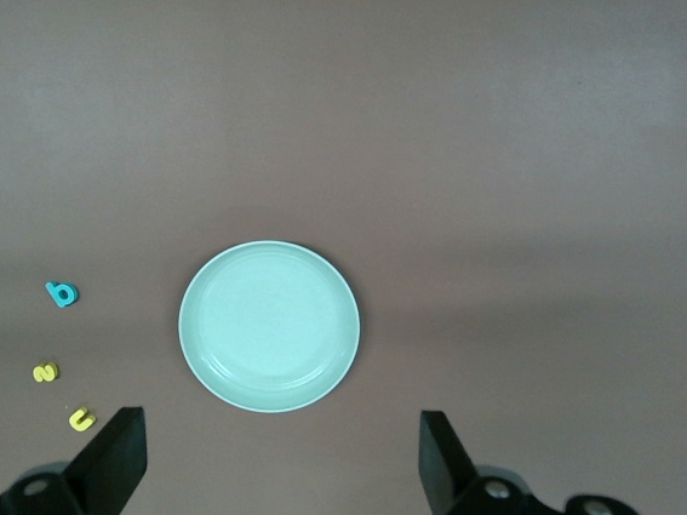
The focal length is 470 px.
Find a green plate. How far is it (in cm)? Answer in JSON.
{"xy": [269, 327], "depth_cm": 53.6}
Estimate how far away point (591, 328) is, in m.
0.536
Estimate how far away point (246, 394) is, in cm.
54.0
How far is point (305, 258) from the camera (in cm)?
51.1
